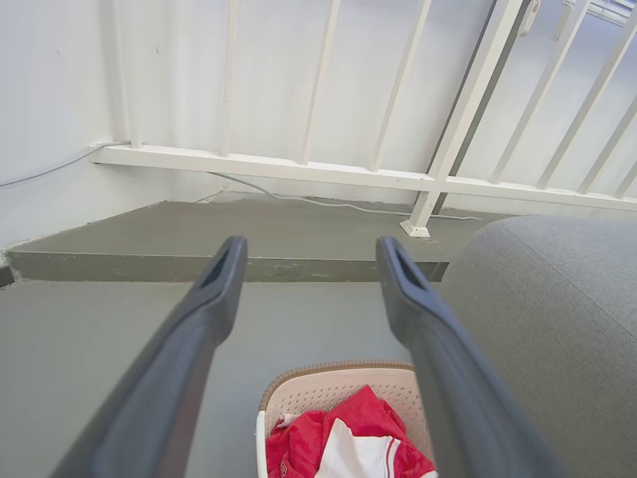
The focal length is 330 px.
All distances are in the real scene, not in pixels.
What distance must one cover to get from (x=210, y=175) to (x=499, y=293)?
78.9 centimetres

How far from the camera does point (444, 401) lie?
6.4 cm

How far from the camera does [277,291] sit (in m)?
0.767

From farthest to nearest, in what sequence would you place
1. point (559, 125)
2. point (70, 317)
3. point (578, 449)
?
point (559, 125) → point (70, 317) → point (578, 449)

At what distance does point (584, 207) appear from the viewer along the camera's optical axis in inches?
44.66

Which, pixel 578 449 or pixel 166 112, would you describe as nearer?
pixel 578 449

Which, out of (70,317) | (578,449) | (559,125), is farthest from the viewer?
(559,125)

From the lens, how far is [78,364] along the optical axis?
0.522m

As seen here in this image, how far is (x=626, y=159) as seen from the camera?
106.0cm

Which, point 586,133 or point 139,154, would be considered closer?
point 139,154

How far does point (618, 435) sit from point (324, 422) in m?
0.361

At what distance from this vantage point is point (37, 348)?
52.4 centimetres

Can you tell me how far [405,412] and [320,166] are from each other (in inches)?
21.81

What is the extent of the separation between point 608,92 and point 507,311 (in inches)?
32.72

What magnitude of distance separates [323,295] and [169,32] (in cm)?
68.1

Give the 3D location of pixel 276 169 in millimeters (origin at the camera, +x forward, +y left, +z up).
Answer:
(774, 102, 167)

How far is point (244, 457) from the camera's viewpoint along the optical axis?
0.477 m

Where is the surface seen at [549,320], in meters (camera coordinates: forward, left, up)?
(0.483, -0.333, -0.117)

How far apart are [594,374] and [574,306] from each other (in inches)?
3.55

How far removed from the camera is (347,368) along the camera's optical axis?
48.6cm

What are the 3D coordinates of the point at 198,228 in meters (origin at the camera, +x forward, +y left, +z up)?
(0.793, 0.299, 0.027)

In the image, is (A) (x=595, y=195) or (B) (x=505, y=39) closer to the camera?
(B) (x=505, y=39)

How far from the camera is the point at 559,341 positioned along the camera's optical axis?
465 millimetres
